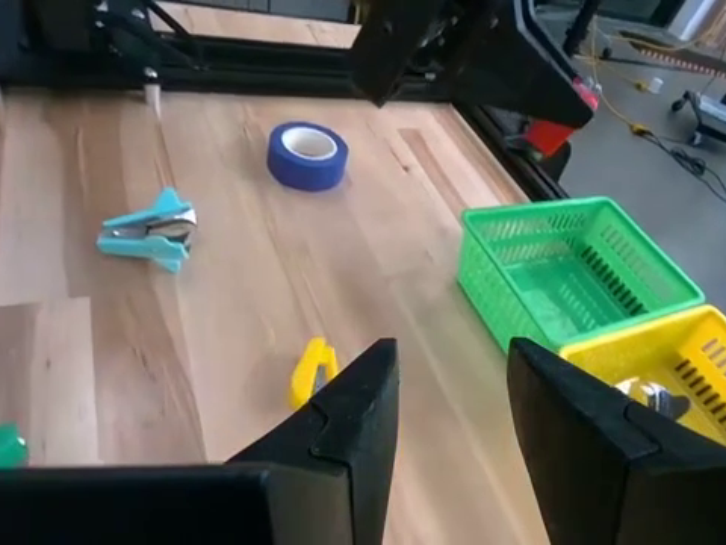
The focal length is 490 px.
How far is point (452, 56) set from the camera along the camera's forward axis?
0.696 feet

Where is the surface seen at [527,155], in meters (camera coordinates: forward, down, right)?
(0.478, -0.118, 0.166)

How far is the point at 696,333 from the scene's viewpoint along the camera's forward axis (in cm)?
32.1

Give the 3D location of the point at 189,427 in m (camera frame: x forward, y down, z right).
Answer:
(0.250, 0.077, -0.085)

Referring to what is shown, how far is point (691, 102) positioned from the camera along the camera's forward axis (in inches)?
125.10

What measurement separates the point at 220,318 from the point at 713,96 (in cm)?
430.1

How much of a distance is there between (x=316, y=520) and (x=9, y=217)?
0.345 meters

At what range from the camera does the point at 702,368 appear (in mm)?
317

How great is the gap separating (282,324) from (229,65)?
0.290 meters

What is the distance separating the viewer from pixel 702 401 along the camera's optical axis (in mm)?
317

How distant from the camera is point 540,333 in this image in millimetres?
270

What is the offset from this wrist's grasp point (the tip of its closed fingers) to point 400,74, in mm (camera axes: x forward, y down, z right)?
(72, -91, -8)

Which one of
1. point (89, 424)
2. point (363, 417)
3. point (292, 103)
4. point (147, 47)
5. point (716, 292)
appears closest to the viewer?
point (363, 417)

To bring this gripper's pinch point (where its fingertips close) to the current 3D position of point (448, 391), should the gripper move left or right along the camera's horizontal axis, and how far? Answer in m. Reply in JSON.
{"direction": "right", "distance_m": 0.031}

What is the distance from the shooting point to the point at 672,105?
131.18 inches

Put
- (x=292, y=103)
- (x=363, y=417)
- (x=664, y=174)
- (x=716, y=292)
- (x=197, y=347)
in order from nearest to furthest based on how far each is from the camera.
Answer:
(x=363, y=417)
(x=197, y=347)
(x=292, y=103)
(x=716, y=292)
(x=664, y=174)

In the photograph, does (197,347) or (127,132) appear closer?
(197,347)

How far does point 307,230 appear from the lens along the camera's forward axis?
0.364m

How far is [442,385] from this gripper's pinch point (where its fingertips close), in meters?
0.197

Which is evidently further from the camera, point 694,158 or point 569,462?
point 694,158

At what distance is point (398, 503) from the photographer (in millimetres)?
243

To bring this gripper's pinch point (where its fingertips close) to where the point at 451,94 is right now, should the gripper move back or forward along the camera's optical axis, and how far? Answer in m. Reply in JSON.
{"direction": "forward", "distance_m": 0.123}

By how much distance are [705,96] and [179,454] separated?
13.970ft

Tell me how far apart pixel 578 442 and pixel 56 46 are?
18.31 inches

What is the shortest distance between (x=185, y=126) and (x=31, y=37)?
125 mm

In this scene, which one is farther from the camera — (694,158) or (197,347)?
(694,158)

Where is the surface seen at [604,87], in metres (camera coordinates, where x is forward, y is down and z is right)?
(3.334, -1.334, 1.733)
